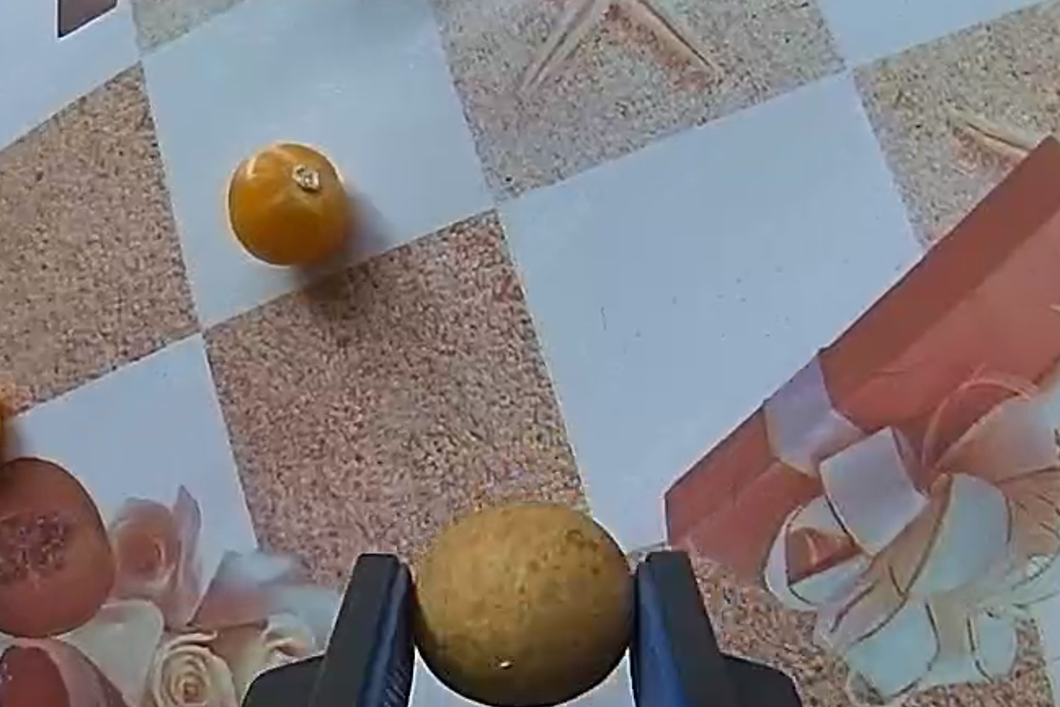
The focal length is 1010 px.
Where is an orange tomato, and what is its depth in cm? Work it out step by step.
Location: (291, 203)
Edge pixels: (289, 142), (289, 265)
Size in the image = 265 - 142 = 123 px
Physical size ≈ 2.2 cm
Distance = focal length × physical size / size in the image = 1010 × 2.2 / 123 = 18.1 cm
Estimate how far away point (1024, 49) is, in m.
0.15
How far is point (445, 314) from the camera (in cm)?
18.0
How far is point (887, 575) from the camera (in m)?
0.15
